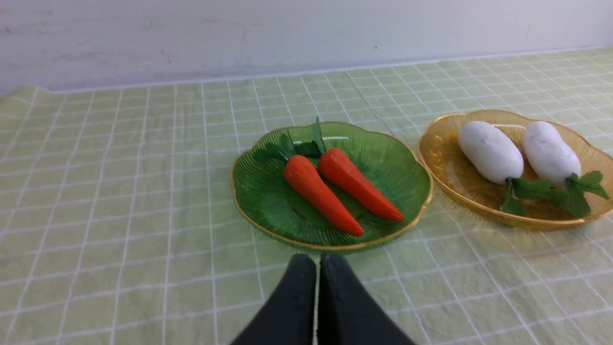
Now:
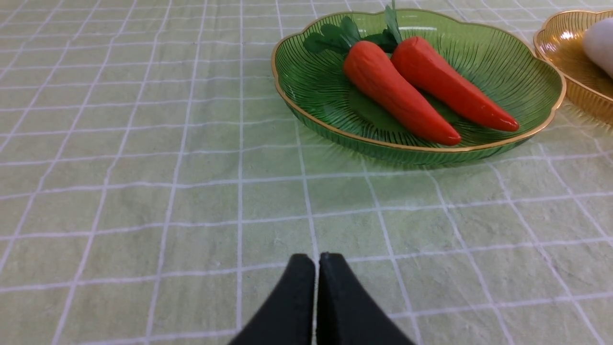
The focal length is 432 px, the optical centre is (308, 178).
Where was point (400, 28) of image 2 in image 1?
[324, 138]
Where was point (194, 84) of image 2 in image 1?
[173, 194]
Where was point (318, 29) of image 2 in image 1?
[263, 146]
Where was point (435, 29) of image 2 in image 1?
[349, 138]
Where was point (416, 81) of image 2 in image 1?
[337, 183]
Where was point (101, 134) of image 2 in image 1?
[108, 246]
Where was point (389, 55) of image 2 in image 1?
[316, 163]
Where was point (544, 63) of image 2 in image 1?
[421, 166]
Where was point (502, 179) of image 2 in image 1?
[392, 259]
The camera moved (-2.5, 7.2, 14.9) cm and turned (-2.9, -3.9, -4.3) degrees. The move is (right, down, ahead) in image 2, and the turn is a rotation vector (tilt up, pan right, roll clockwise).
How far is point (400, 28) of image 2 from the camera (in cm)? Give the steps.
Match in image 1: (324, 138)
Lens distortion: small
Corrected for the turn = (324, 138) rotated by (2.9, 3.9, 4.3) degrees = (358, 118)
Disparity in y = 118 - 28 = 90 px
Pixels from centre = 118 - 178 = -60 px
Depth = (focal length · move down - pixels from centre · move ahead) / disparity = (432 · 7.2 - (-60) · 14.9) / 90 = (3110.4 - (-894)) / 90 = 4004.4 / 90 = 44.5 cm
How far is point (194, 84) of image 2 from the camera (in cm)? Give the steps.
Match in image 1: (173, 194)
Lens distortion: small
Corrected for the turn = (173, 194) rotated by (2.9, 3.9, 4.3) degrees = (205, 163)
Disparity in y = 163 - 84 = 79 px
Pixels from centre = 163 - 178 = -15 px
Depth = (focal length · move down - pixels from centre · move ahead) / disparity = (432 · 7.2 - (-15) · 14.9) / 79 = (3110.4 - (-223.5)) / 79 = 3333.9 / 79 = 42.2 cm
